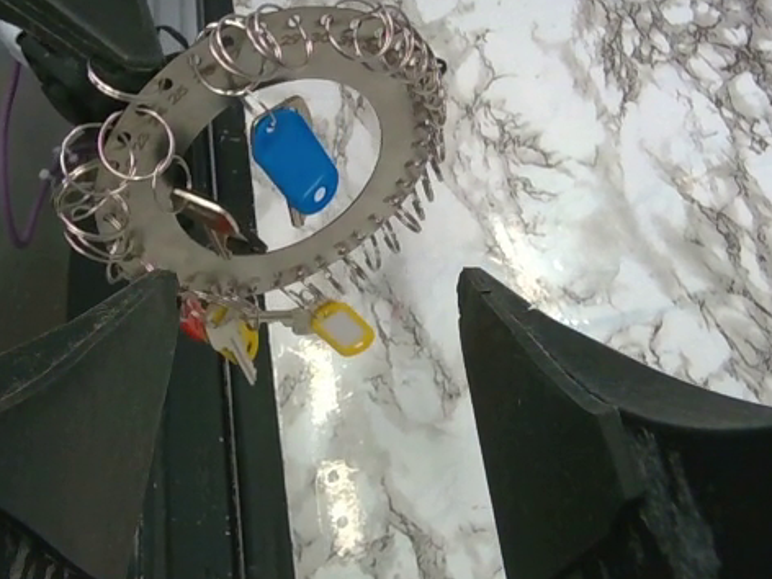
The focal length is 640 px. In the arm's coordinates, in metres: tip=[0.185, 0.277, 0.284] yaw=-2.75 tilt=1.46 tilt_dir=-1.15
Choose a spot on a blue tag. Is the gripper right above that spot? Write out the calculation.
Blue tag: pixel (288, 149)
Going straight down, the gripper lands at: (448, 483)
Error right in the picture ≈ -0.022 m
Error up in the picture ≈ 0.072 m
Picture right, in the arm's axes = (cos(yaw), sin(yaw)) = (cos(-2.75), sin(-2.75)) = (-0.924, -0.382)
Picture up, in the arm's axes = (-sin(yaw), cos(yaw)) = (0.382, -0.924)
Move = error right × picture right + error up × picture up = -0.022 × (-0.924, -0.382) + 0.072 × (0.382, -0.924) = (0.048, -0.058) m
New position = tip + move = (0.185, 0.277) + (0.048, -0.058) = (0.233, 0.219) m
Distance to move = √(0.048² + (-0.058)²) = 0.075 m
Lined up (within 0.02 m)? 0.075 ≥ 0.02, so no
